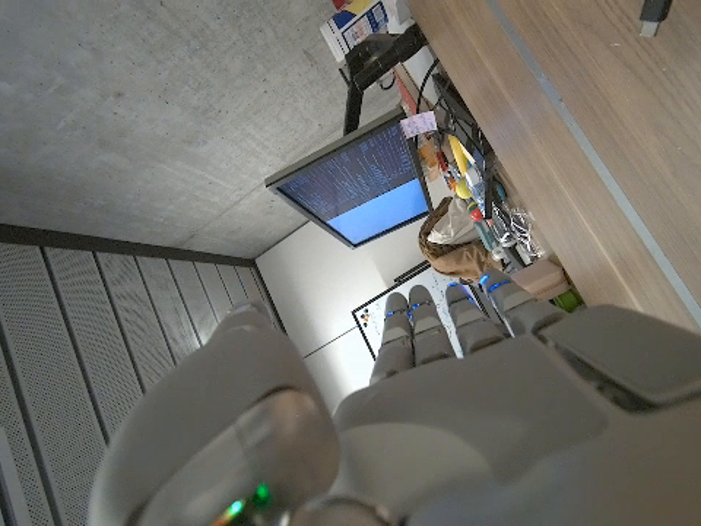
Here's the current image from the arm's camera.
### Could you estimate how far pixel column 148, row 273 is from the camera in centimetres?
184

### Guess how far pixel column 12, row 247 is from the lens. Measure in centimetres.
134

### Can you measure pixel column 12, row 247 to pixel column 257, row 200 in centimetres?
108

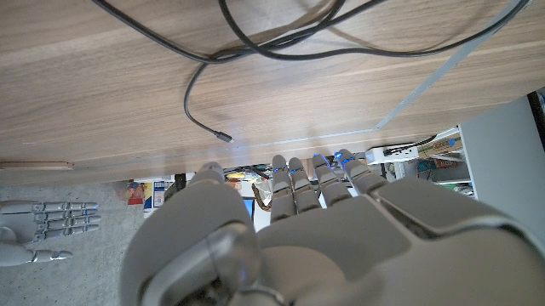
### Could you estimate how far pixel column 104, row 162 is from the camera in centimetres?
52

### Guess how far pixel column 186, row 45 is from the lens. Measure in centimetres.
16

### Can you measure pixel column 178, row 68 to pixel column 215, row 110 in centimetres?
9

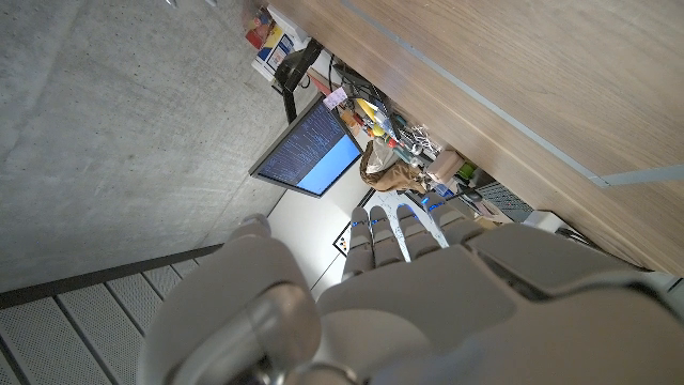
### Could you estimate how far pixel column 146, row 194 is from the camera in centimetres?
130

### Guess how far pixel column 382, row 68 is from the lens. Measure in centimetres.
56

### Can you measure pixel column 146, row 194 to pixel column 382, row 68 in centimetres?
141

